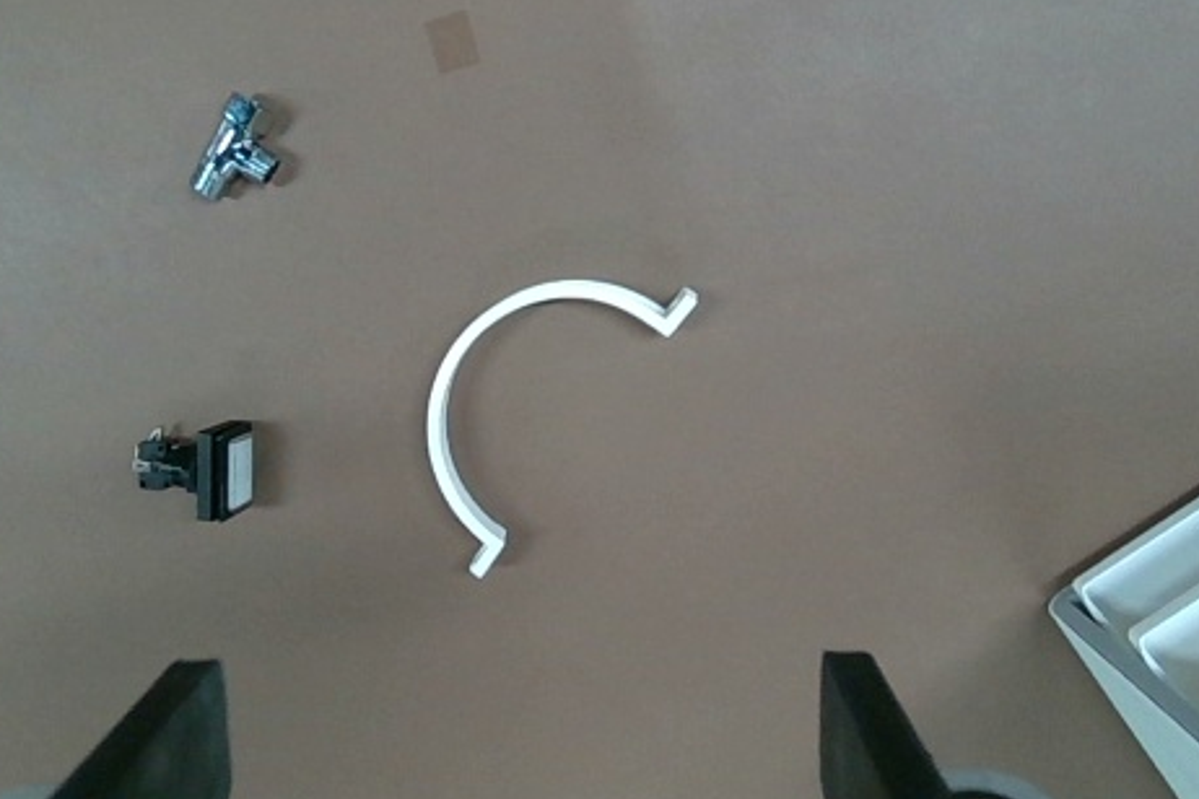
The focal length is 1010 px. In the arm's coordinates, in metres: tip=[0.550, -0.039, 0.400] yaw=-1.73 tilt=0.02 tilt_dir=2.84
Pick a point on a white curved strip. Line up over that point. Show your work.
White curved strip: at (559, 291)
Where the gripper would land: (576, 328)
Offset right in the picture ≈ -0.009 m
Offset up in the picture ≈ 0.022 m
Picture right, in the arm's axes = (cos(yaw), sin(yaw)) = (cos(-1.73), sin(-1.73)) = (-0.159, -0.987)
Picture up, in the arm's axes = (-sin(yaw), cos(yaw)) = (0.987, -0.159)
Move = offset right × picture right + offset up × picture up = -0.009 × (-0.159, -0.987) + 0.022 × (0.987, -0.159) = (0.023, 0.005) m
New position = tip + move = (0.550, -0.039) + (0.023, 0.005) = (0.573, -0.034) m
Length of the move = √(0.023² + 0.005²) = 0.024 m
Already lined up (within 0.02 m)? 0.024 ≥ 0.02, so no
